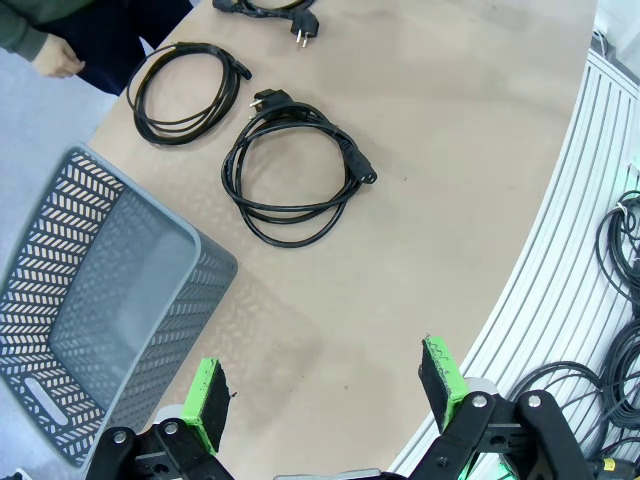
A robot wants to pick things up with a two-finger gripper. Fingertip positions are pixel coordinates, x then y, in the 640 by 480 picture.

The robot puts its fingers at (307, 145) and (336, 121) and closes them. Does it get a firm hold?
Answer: Yes

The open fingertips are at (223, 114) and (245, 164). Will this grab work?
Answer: No

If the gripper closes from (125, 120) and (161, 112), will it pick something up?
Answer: Yes

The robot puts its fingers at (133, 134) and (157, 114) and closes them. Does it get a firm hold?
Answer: Yes

